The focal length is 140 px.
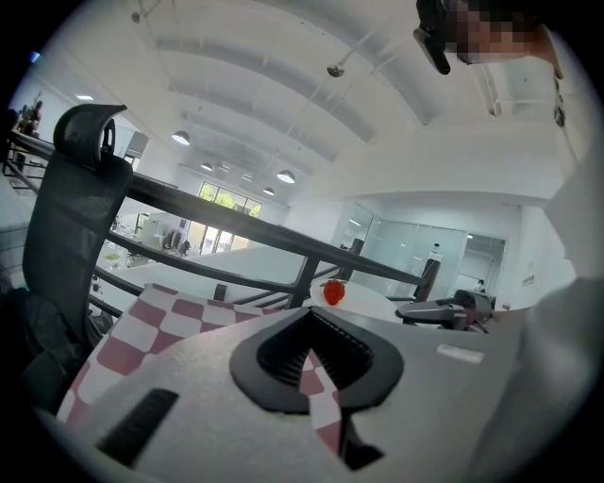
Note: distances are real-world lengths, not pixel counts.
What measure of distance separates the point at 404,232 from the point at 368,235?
117.6 cm

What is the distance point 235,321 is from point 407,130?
391.9cm

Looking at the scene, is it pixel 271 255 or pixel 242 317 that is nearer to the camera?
pixel 242 317

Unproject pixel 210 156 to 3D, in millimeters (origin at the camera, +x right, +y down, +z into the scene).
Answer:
(-3854, -3487, 4678)

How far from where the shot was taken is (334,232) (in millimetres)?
3912

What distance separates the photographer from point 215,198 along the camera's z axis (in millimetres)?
5332

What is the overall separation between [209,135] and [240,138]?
1.324 meters

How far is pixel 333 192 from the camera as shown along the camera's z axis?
396.9 centimetres

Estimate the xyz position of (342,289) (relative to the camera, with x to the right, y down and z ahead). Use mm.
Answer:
(60, 79, 227)

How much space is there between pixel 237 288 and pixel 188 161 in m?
5.934

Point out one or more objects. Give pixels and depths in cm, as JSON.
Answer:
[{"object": "strawberry", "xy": [332, 293], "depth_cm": 22.5}]

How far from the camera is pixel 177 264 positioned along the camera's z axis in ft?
1.398

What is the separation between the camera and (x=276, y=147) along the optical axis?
4.391 m

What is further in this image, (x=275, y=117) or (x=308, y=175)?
(x=308, y=175)

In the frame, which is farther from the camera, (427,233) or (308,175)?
(308,175)

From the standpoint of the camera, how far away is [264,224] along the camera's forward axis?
0.518 m

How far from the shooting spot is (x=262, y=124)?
3.401 meters

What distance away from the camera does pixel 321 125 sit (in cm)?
320.5
